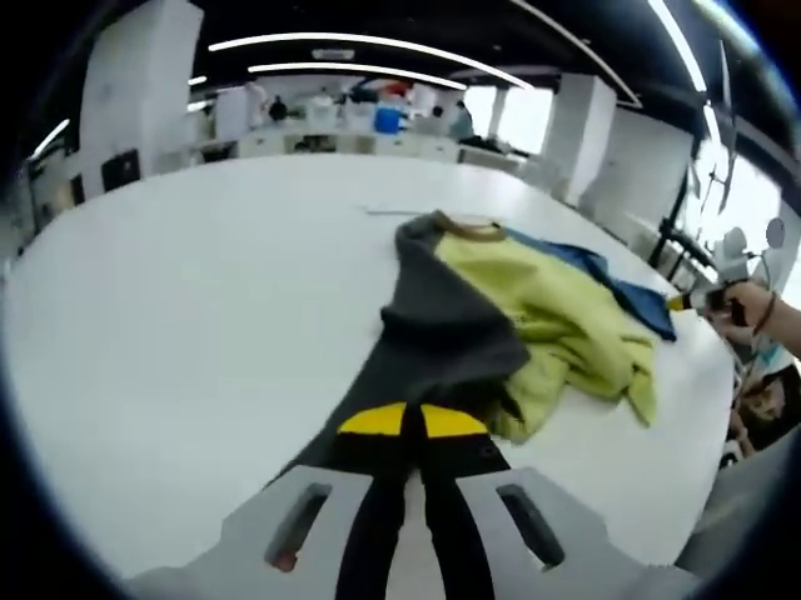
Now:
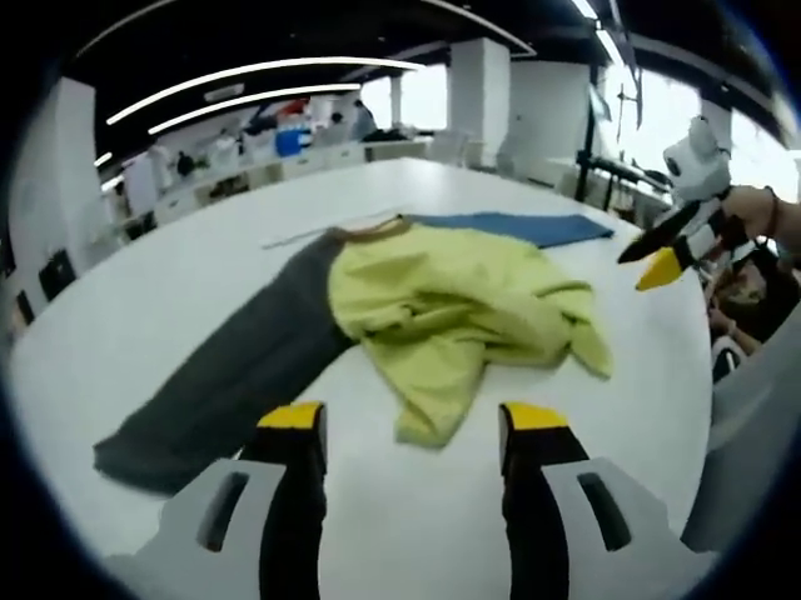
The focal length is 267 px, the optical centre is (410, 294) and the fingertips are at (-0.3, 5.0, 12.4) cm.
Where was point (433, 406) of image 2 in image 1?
[526, 407]
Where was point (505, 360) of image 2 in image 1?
[580, 385]
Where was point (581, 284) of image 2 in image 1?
[647, 342]
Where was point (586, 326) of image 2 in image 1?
[645, 378]
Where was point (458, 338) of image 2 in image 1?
[553, 353]
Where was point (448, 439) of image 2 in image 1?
[526, 439]
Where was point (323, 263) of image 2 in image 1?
[425, 245]
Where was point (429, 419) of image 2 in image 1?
[521, 417]
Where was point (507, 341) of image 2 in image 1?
[587, 370]
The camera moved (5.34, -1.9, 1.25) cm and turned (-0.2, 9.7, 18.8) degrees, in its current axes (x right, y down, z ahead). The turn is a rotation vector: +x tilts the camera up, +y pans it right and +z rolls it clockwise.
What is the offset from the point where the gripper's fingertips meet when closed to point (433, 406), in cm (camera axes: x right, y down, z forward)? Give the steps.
Same point in image 1: (526, 407)
Lens distortion: too large to triangulate
Estimated depth ≈ 15.2 cm
Right of the camera ≈ 1.4 cm
Down from the camera ≈ 6.9 cm
Offset = (right, down, depth) − fingertips = (1.4, 6.9, 15.2) − (-0.3, 5.0, 12.4) = (1.7, 1.9, 2.8) cm
Would the fingertips close on that exact spot? no
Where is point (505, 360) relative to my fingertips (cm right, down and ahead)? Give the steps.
Same point in image 1: (580, 385)
Lens distortion: too large to triangulate
Estimated depth ≈ 18.3 cm
Right of the camera ≈ 6.9 cm
Down from the camera ≈ 4.9 cm
Offset = (right, down, depth) − fingertips = (6.9, 4.9, 18.3) − (-0.3, 5.0, 12.4) = (7.2, -0.1, 5.9) cm
Would the fingertips close on that exact spot? no
